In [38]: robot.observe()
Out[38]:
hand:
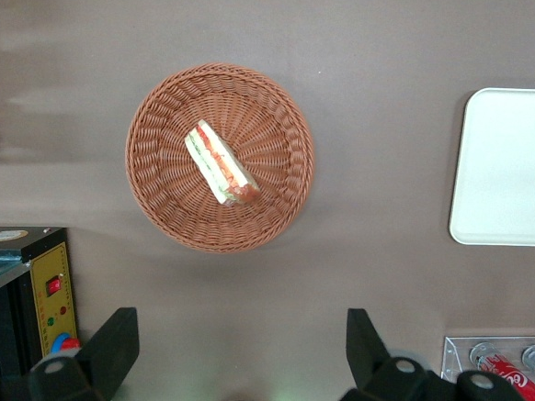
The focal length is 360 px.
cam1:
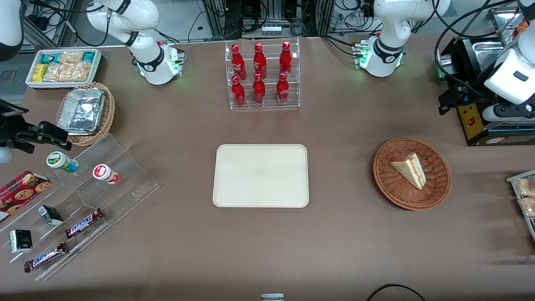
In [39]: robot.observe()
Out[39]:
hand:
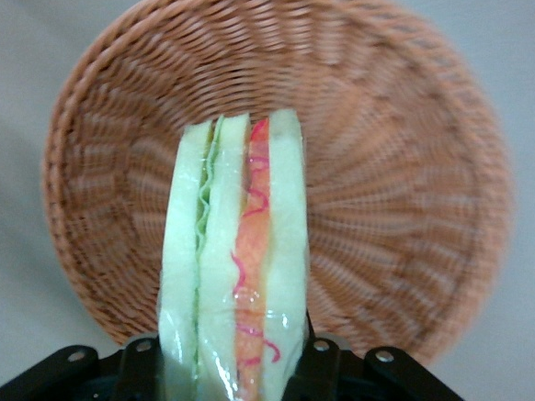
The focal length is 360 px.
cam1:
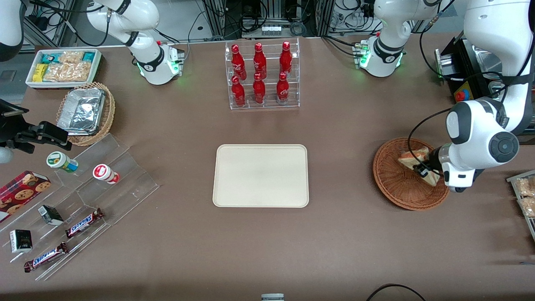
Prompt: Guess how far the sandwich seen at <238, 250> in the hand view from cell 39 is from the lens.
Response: 11.2 cm or so.

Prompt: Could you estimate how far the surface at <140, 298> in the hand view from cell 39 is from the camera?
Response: That's 28.0 cm.

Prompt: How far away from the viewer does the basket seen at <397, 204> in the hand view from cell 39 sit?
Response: Depth: 24.9 cm.

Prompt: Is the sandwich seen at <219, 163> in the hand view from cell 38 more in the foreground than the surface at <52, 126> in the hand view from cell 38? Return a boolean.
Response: true

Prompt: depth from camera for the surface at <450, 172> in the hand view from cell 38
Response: Estimated at 60.5 cm.

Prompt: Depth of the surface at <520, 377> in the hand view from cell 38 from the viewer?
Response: About 61.9 cm.

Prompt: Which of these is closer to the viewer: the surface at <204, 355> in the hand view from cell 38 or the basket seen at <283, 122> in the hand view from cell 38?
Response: Looks like the basket seen at <283, 122> in the hand view from cell 38.

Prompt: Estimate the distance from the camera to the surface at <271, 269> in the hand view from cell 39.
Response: The surface at <271, 269> in the hand view from cell 39 sits about 11.0 cm away.

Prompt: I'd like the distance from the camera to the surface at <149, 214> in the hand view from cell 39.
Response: Looks like 27.9 cm.

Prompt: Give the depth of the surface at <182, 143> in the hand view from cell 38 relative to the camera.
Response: Roughly 58.3 cm.

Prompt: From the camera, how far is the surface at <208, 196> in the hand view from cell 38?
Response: Estimated at 60.7 cm.

